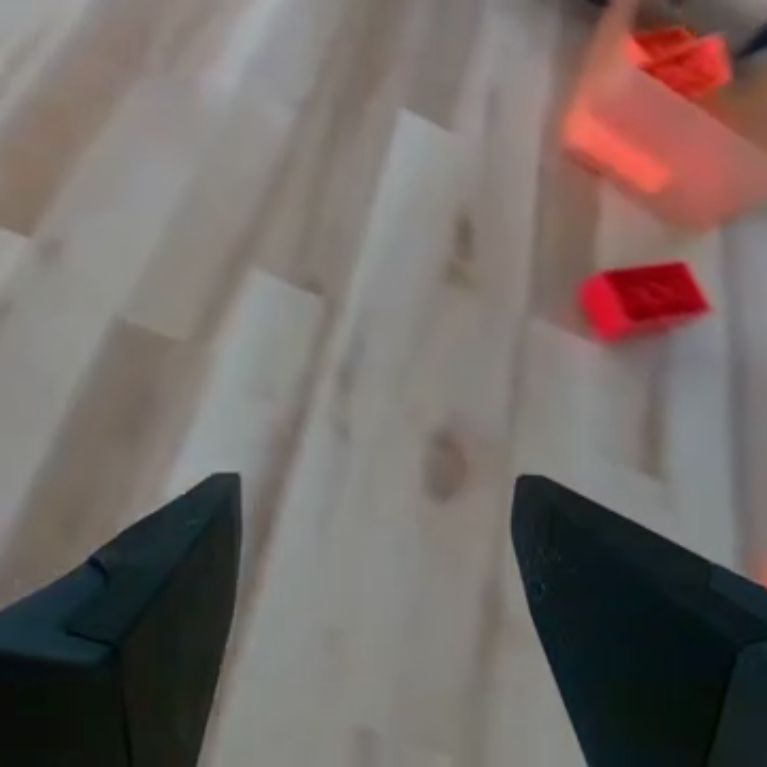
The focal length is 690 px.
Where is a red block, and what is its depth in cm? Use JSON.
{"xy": [642, 299], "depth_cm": 35.4}
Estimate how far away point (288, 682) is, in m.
0.24
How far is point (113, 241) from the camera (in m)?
0.29
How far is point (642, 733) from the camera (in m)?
0.07
